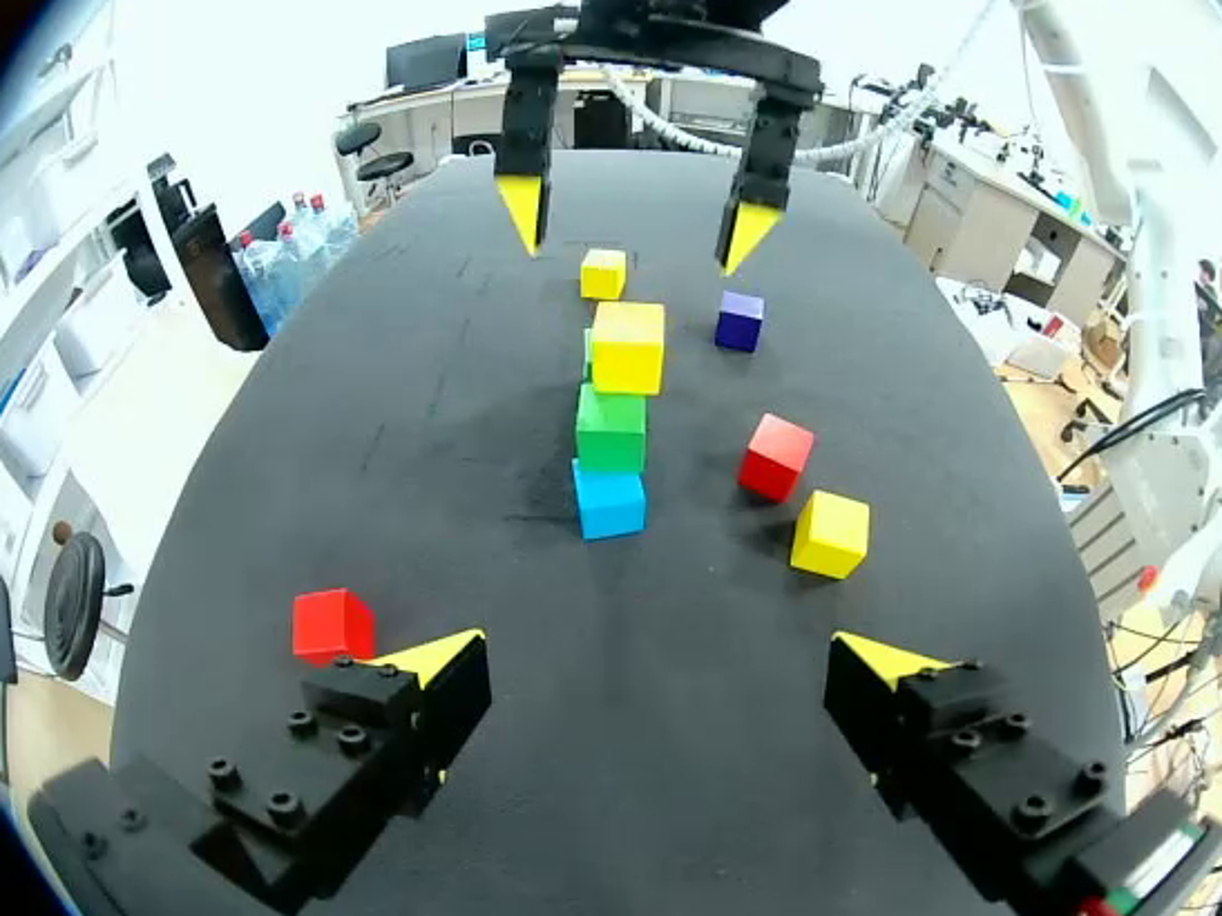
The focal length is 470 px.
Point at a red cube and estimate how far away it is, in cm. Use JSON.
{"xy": [776, 456], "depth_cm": 23.6}
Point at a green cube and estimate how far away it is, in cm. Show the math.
Position in the image: (606, 418)
Opposite edges: (611, 394), (611, 472)
Span in pixels = 472 - 394 = 78 px
Real span ≈ 3.6 cm
Distance from the camera = focal length · real span / span in pixels = 470 · 3.6 / 78 = 21.7 cm
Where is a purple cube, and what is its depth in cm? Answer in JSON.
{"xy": [740, 311], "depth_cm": 31.0}
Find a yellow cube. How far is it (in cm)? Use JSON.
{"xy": [836, 526], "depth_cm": 21.3}
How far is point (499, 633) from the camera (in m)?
0.201
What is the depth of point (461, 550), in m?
0.224
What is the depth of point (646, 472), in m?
0.261
